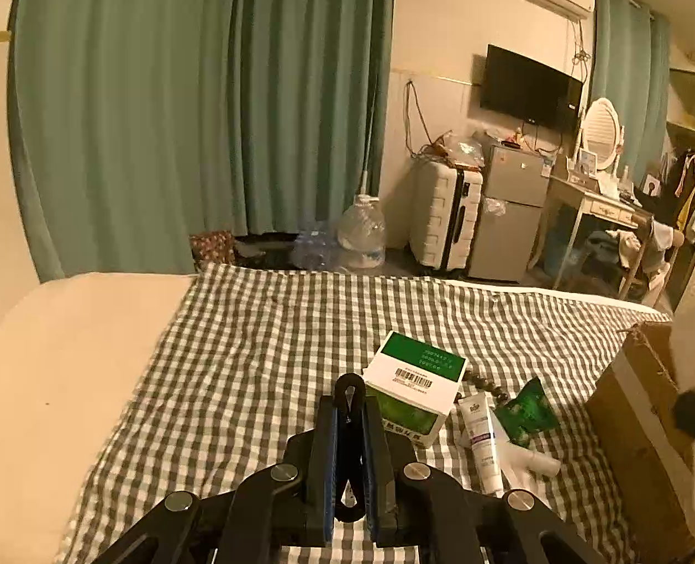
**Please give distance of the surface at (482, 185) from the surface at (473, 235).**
About 1.0 feet.

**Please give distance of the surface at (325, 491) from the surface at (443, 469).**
About 1.0 feet.

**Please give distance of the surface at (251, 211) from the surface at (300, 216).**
About 1.1 feet.

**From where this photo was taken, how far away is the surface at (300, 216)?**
About 7.2 feet.

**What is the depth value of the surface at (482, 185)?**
About 5.5 feet.

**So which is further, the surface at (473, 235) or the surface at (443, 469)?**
The surface at (473, 235).

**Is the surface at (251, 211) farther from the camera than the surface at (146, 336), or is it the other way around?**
The surface at (251, 211).

